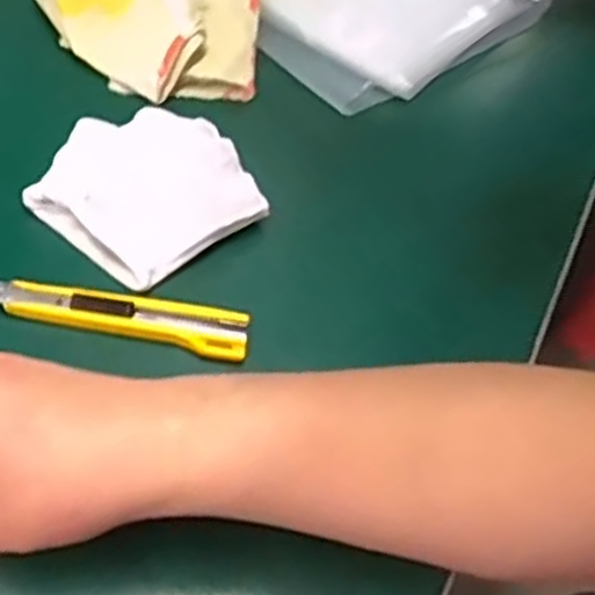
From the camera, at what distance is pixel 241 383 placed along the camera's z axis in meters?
0.317

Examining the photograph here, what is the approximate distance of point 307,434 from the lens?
0.311 m

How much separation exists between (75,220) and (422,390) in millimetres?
189

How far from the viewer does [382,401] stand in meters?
0.323

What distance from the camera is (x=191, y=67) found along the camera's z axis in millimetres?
492

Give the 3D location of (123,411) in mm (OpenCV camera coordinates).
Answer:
(-62, 39, 297)

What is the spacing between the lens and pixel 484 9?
1.818 ft

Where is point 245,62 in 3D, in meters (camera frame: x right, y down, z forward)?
(-0.031, -0.142, 0.498)

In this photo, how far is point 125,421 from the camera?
0.295 metres

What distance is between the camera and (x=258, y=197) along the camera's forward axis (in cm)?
43.6

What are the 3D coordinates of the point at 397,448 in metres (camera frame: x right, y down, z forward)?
(0.033, 0.052, 0.321)

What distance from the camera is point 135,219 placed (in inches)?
16.43

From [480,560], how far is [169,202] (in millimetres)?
212

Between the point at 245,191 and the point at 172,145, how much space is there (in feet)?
0.161

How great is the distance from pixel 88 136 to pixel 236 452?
226 mm

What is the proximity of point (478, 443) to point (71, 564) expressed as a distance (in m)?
0.158

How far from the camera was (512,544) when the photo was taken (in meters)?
0.337
